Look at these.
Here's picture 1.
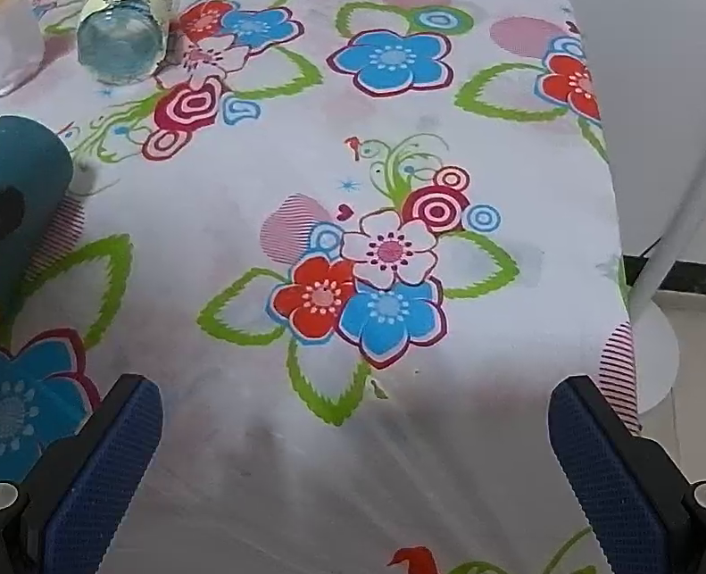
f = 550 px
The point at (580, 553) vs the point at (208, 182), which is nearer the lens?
The point at (580, 553)
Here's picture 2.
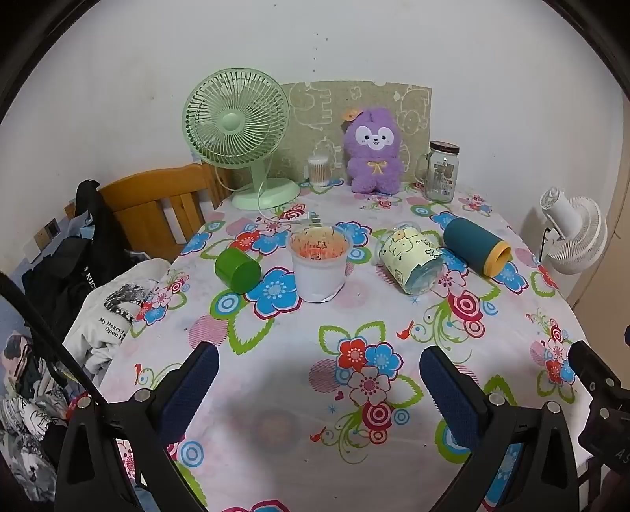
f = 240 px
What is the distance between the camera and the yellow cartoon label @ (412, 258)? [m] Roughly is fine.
0.27 m
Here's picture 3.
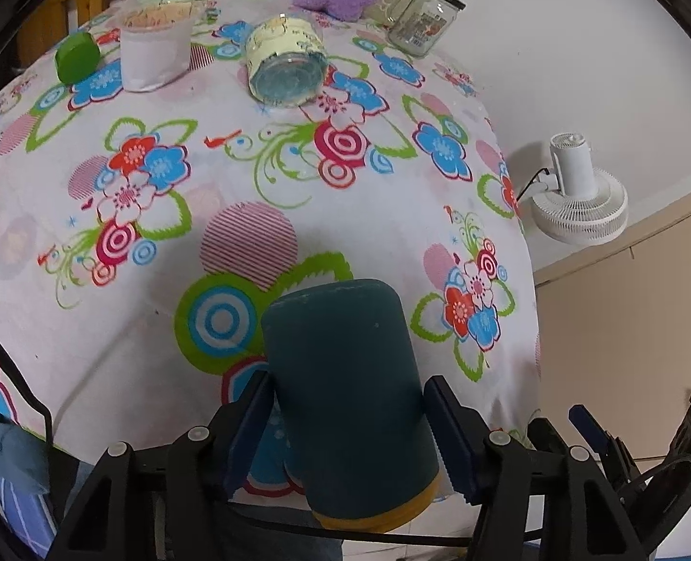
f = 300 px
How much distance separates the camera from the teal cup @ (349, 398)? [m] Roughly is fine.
0.10 m
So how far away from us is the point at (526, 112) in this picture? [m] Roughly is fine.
0.55 m
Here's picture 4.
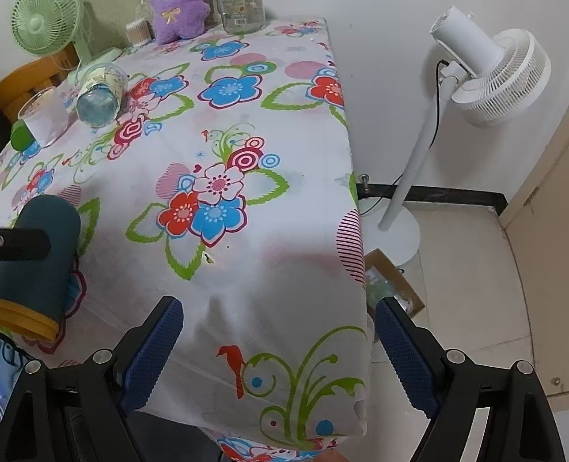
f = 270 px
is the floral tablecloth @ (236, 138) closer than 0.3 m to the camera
Yes
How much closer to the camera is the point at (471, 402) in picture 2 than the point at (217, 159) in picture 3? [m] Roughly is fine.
0.12 m
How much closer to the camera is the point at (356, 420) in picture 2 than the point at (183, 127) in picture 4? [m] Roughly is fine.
0.07 m
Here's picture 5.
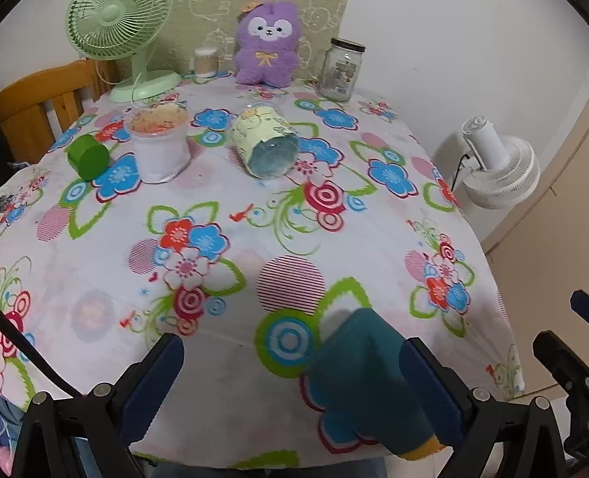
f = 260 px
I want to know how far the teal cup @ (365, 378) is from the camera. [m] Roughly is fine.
0.13 m
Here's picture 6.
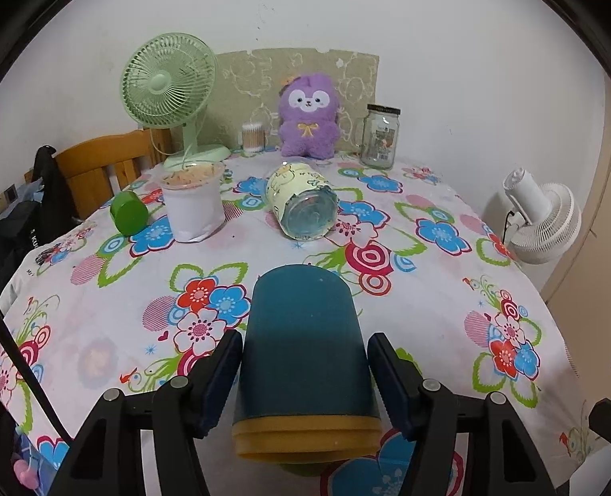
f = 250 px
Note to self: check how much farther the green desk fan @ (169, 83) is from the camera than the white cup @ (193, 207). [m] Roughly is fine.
0.11 m
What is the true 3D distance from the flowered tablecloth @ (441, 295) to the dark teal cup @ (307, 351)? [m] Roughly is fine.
0.16 m
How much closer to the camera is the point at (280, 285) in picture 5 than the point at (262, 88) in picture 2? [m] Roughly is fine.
0.12 m
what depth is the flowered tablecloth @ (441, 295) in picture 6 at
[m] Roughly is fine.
0.20 m
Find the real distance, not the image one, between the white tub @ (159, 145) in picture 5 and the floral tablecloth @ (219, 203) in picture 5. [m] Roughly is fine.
0.09 m
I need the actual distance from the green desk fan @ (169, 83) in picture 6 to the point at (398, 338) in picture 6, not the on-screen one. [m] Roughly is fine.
0.53 m
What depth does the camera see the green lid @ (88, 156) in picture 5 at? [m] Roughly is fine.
0.23 m
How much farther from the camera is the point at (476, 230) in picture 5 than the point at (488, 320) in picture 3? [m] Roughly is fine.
0.89 m
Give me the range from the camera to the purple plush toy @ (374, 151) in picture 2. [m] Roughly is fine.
0.49 m
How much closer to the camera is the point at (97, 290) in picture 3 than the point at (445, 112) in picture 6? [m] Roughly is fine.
0.40 m
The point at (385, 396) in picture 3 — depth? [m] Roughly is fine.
0.10 m
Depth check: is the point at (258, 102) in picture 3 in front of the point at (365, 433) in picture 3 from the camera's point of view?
No
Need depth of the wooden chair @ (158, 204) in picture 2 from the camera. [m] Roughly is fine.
0.68 m
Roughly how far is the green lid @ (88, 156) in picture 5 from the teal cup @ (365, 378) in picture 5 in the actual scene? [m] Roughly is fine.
0.36 m
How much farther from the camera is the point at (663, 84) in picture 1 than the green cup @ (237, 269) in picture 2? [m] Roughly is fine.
0.38 m
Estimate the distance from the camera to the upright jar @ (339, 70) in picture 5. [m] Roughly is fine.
0.44 m
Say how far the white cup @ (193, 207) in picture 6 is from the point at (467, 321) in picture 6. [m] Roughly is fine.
0.28 m
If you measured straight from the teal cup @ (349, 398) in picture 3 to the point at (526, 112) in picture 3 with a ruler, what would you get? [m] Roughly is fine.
0.80 m
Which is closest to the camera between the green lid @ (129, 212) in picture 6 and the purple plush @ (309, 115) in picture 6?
The green lid
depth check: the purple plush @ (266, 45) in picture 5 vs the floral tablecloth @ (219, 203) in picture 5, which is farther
The purple plush
